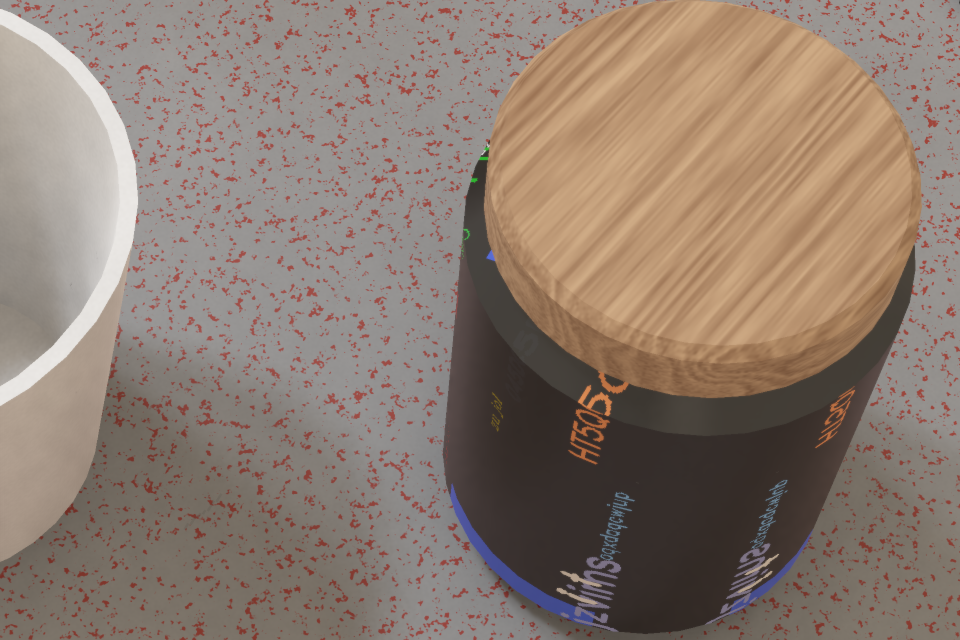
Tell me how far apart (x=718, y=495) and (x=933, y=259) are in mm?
124

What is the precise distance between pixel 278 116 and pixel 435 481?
0.09m

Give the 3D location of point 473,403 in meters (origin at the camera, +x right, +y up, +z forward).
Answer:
(-0.001, -0.014, 0.396)

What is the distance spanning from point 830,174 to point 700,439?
47 mm

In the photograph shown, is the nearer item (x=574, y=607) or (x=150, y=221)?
(x=574, y=607)

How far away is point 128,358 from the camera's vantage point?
459mm

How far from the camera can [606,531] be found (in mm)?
393

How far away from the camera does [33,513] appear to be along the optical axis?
42.2 cm

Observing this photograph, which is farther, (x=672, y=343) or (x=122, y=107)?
(x=122, y=107)

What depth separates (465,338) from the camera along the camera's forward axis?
1.272 ft

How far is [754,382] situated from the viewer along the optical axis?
351 millimetres

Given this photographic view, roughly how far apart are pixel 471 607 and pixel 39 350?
100mm

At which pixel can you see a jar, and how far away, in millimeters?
(672, 309), 346 millimeters

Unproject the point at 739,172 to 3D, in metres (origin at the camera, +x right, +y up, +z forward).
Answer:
(0.041, 0.023, 0.360)

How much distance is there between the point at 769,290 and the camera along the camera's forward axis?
34.9 cm

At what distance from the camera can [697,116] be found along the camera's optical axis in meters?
0.36

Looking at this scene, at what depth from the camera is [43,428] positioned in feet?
1.27
